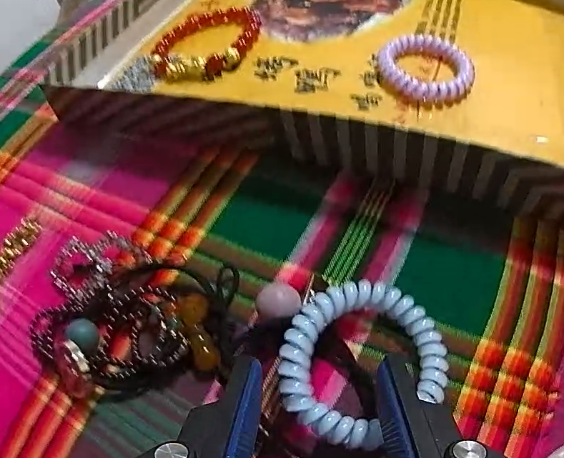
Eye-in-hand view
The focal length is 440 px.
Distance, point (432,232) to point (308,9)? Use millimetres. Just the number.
186
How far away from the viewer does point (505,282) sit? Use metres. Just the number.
0.146
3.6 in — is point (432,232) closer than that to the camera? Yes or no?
No.
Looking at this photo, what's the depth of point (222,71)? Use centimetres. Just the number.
23.6
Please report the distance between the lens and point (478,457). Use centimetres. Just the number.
7.1
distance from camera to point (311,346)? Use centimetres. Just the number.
12.7
